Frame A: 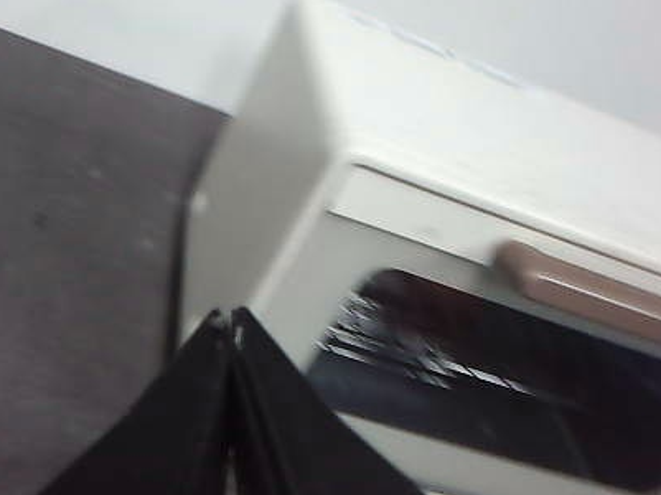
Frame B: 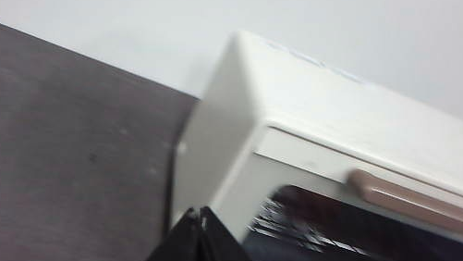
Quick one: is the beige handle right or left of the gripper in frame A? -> right
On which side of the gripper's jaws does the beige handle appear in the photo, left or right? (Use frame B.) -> right
